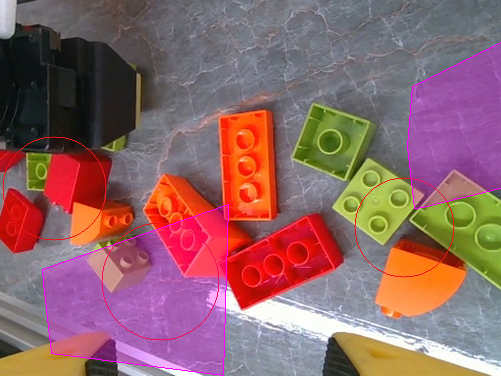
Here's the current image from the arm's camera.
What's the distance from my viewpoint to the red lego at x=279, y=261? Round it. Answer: 9 inches
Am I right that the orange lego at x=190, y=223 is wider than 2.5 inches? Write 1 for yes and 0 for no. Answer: 0
